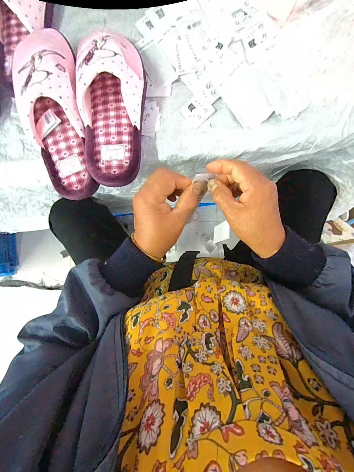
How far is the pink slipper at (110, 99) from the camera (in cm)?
31.1
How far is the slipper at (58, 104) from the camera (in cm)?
31.7
